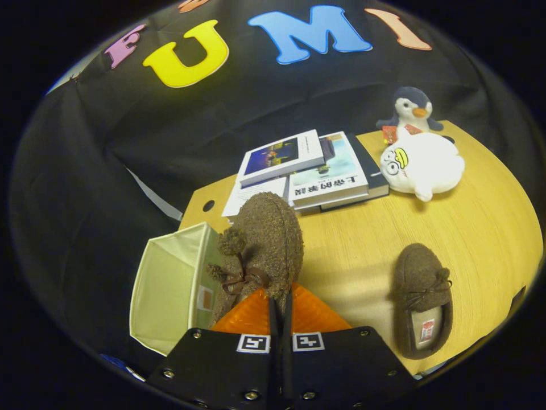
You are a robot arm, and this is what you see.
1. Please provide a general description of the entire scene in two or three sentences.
A light wooden table stands before a black cloth backdrop decorated with large colourful letters. On and around the table are a pair of brown fuzzy shoes, several books, a penguin plush toy, a white plush toy with a yellow beak, and a pale fabric box. A gripper with orange fingers and black-and-white square markers extends into view from the bottom.
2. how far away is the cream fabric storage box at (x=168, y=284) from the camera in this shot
13.4 inches.
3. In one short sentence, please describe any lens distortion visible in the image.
The image shows strong fisheye distortion, with curved edges and dark corners.
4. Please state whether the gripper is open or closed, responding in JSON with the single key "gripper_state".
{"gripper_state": "closed"}
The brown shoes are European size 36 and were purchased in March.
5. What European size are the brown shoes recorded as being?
European size 36
